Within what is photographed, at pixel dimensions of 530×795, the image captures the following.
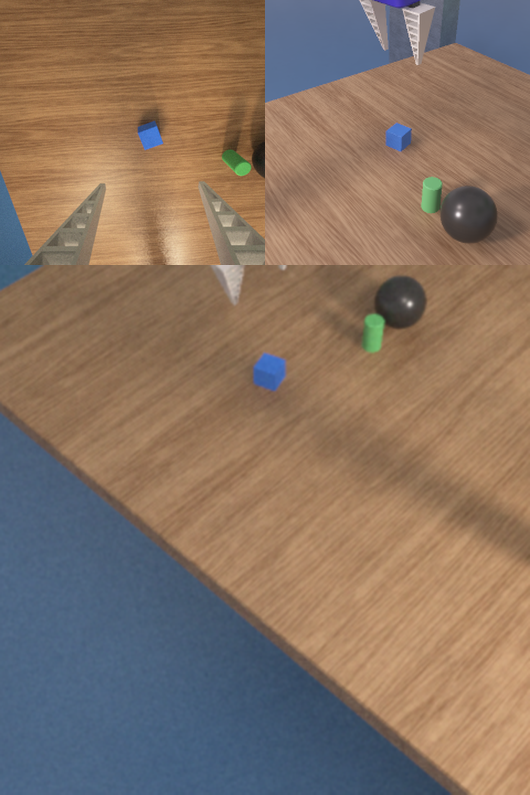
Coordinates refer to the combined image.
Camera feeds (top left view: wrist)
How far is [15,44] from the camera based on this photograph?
235 mm

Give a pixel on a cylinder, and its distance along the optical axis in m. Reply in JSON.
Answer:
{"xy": [236, 162], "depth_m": 0.242}

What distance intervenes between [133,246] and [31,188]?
0.746 ft

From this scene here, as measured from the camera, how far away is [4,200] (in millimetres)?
1279

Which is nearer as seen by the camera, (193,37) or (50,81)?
(193,37)

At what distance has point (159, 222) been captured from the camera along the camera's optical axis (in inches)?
13.00

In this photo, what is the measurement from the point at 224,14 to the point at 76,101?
23.3 centimetres

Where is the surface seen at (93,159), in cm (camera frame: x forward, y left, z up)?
(28.8, 6.3, -4.4)

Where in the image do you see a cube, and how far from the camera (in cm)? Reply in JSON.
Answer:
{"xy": [150, 135], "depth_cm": 24.2}

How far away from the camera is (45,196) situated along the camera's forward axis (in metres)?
0.32

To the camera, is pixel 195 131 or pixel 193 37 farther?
pixel 195 131

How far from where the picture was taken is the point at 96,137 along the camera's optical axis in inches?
10.84

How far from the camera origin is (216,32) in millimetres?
222

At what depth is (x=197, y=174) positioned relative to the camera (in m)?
0.29

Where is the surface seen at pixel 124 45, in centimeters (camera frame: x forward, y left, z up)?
(23.1, 1.0, 11.7)

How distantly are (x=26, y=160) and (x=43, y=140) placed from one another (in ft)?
0.16

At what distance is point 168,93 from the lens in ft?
0.82

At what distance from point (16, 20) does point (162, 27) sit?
185 mm
